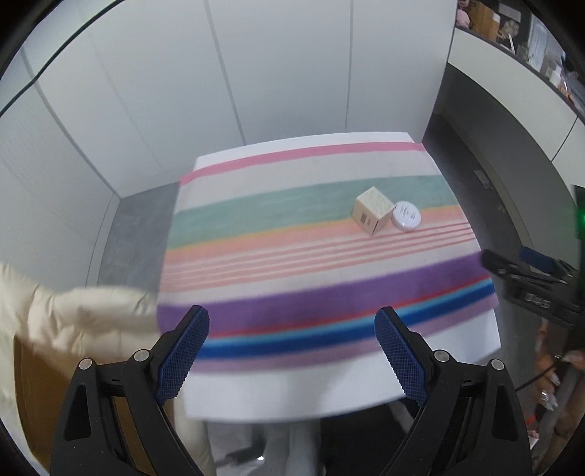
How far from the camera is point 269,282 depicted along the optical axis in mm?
336

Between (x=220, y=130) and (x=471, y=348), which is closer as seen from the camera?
(x=471, y=348)

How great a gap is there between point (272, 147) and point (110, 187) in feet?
3.917

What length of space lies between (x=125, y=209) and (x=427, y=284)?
1.450 m

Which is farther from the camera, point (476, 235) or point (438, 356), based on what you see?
point (476, 235)

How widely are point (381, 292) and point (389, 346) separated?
0.792ft

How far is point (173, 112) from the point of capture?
2.369ft

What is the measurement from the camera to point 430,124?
1.204 meters

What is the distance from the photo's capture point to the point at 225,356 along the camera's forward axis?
29.1cm

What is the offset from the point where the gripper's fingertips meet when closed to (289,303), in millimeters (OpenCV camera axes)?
(-1, 45, 190)

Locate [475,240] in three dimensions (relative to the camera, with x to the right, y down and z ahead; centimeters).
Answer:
(36.6, -1.6, 33.5)

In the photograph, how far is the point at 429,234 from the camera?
1.145 ft

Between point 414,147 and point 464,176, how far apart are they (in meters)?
0.906

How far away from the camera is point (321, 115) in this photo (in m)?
0.841

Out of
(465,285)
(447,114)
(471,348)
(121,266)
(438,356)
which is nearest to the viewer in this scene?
(438,356)

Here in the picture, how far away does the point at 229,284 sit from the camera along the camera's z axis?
34.0 cm

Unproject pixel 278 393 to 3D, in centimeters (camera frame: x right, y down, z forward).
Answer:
(-1.7, 20.0, 26.4)

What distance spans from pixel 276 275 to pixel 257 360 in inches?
5.11

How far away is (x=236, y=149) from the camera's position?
0.483 metres

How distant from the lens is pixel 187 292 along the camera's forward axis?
13.32 inches

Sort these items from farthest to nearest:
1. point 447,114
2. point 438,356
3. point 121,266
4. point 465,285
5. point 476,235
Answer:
point 447,114 → point 121,266 → point 476,235 → point 465,285 → point 438,356

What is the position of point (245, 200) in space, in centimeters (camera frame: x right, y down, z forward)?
(-8.6, -9.0, 41.1)

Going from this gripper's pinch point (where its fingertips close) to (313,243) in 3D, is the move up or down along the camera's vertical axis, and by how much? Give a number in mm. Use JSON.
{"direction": "up", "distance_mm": 42}

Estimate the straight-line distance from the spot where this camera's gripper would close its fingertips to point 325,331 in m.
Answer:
0.193

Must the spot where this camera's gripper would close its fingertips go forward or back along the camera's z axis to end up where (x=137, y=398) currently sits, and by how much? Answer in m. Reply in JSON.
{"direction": "back", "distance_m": 0.085}

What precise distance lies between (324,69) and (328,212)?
2.164 ft

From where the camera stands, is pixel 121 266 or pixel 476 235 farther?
pixel 121 266
